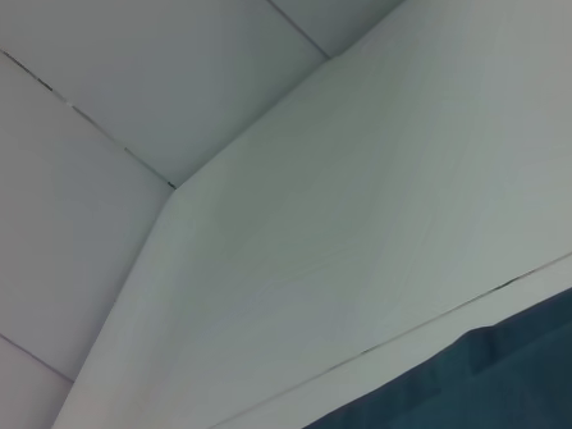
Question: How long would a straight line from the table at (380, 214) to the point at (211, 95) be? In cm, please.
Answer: That's roughly 54.2 centimetres.

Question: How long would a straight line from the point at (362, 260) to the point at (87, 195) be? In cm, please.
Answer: That's roughly 66.7 centimetres.

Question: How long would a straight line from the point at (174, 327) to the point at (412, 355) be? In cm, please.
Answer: That's roughly 43.6 centimetres.

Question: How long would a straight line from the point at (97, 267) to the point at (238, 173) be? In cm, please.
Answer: That's roughly 26.0 centimetres.

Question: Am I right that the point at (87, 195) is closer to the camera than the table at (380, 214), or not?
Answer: No

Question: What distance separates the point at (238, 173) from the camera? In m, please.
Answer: About 1.059 metres.

